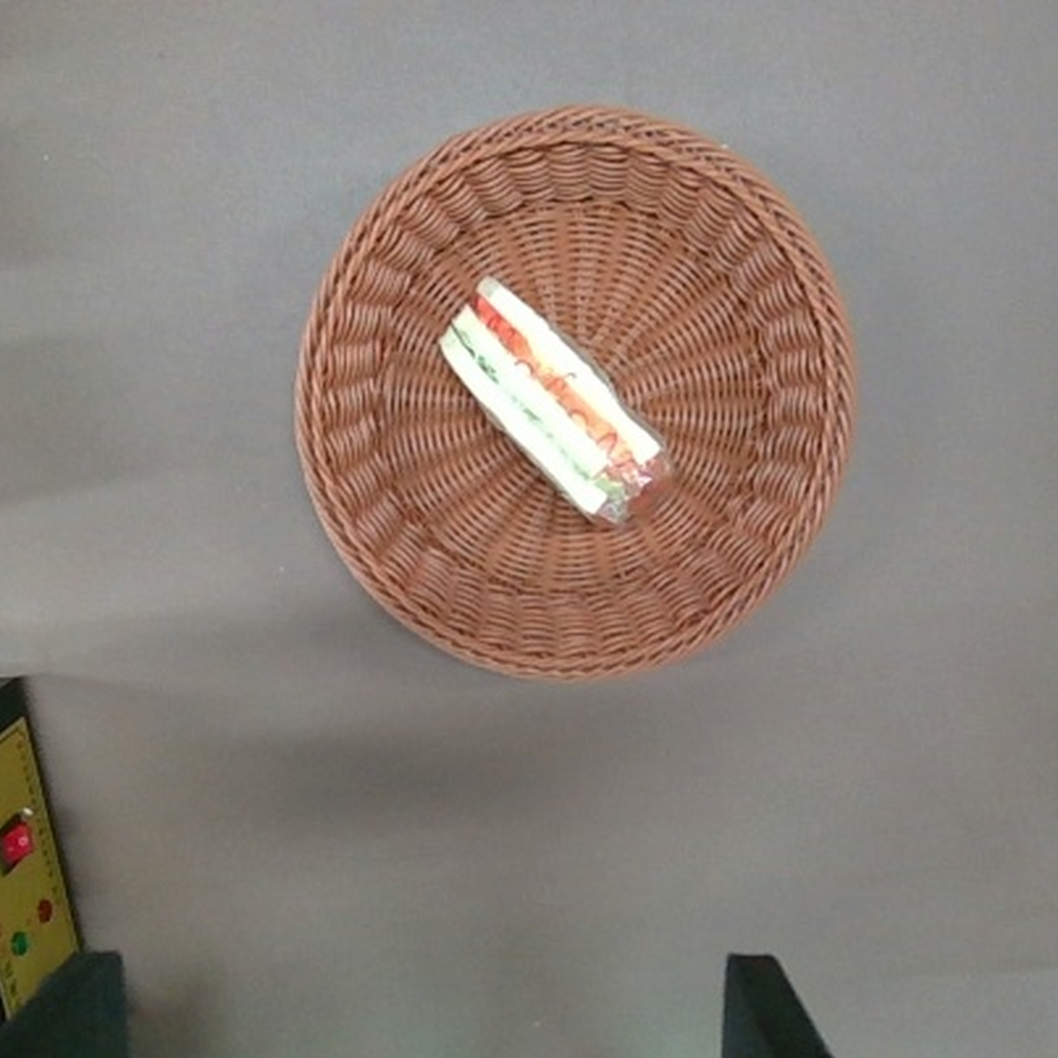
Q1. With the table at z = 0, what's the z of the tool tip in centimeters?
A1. about 46 cm

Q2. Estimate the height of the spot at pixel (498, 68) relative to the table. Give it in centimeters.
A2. about 0 cm

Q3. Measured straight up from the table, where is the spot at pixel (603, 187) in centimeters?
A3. about 2 cm

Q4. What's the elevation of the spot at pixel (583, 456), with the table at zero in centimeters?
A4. about 12 cm

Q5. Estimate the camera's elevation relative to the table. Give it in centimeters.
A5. about 60 cm

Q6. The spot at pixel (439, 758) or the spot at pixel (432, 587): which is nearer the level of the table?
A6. the spot at pixel (439, 758)

